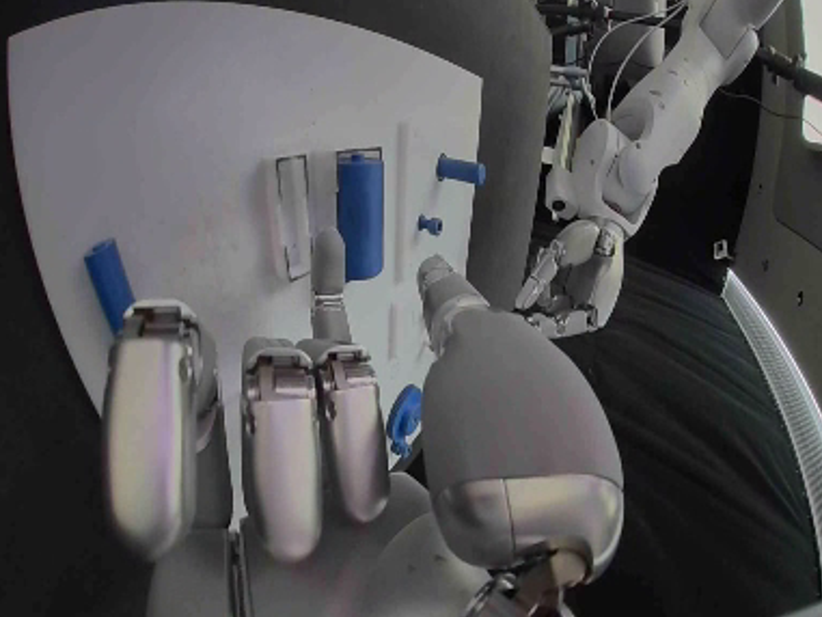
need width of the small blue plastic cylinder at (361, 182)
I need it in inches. 1.0 inches
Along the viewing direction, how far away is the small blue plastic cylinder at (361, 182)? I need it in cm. 15.4 centimeters
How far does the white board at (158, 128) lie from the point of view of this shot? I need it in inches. 3.6 inches
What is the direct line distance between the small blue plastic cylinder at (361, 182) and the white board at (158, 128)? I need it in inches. 4.1 inches
